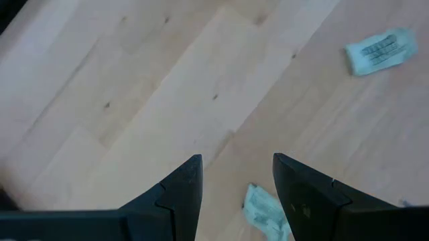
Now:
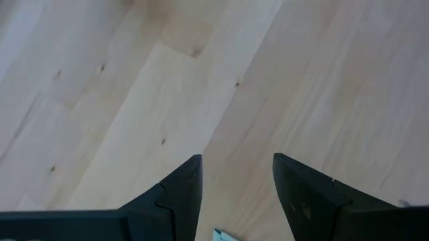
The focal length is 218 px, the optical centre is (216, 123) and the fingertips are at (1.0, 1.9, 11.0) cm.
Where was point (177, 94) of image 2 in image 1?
[234, 57]
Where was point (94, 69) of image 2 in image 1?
[158, 20]
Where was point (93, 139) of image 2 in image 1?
[148, 85]
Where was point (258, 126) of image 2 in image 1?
[306, 99]
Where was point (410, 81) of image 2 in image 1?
out of view
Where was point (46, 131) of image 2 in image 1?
[105, 70]
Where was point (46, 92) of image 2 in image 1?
[110, 34]
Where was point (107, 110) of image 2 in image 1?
[165, 60]
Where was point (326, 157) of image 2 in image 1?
[362, 143]
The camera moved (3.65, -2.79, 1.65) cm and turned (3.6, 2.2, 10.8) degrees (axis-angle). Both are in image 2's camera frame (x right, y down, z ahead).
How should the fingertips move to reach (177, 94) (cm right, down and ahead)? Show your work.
In image 1: (234, 57)
Lens distortion: small
With the camera's turn undone = (234, 57) rotated by (-3.6, -2.2, -10.8) degrees = (214, 70)
Shift in x = 214 - 177 = 37 px
Pixels from centre = 214 - 216 = -2 px
Depth = (focal length * move right - pixels from centre * move ahead) / shift = (218 * 3.65 - (-2) * 1.65) / 37 = (795.7 - (-3.3)) / 37 = 799 / 37 = 21.6 cm
Right of the camera = (x - centre x) * depth / focal length = (177 - 216) * 21.6 / 218 = -3.9 cm
Down from the camera = (y - centre y) * depth / focal length = (94 - 123) * 21.6 / 218 = -2.9 cm
From the fingertips = (right, down, depth) - fingertips = (-3.9, -2.9, 21.6) - (1.0, 1.9, 11.0) = (-4.9, -4.8, 10.6) cm
Would the fingertips close on that exact spot? no
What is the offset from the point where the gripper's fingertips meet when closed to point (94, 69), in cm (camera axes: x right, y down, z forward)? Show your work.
In image 1: (158, 20)
Lens distortion: small
With the camera's turn undone = (158, 20) rotated by (-3.6, -2.2, -10.8) degrees = (134, 48)
Shift in x = 134 - 94 = 40 px
Pixels from centre = 134 - 216 = -82 px
Depth = (focal length * move right - pixels from centre * move ahead) / shift = (218 * 3.65 - (-82) * 1.65) / 40 = (795.7 - (-135.3)) / 40 = 931 / 40 = 23.3 cm
Right of the camera = (x - centre x) * depth / focal length = (94 - 216) * 23.3 / 218 = -13.0 cm
Down from the camera = (y - centre y) * depth / focal length = (69 - 123) * 23.3 / 218 = -5.8 cm
From the fingertips = (right, down, depth) - fingertips = (-13.0, -5.8, 23.3) - (1.0, 1.9, 11.0) = (-14.0, -7.7, 12.3) cm
Would the fingertips close on that exact spot? no
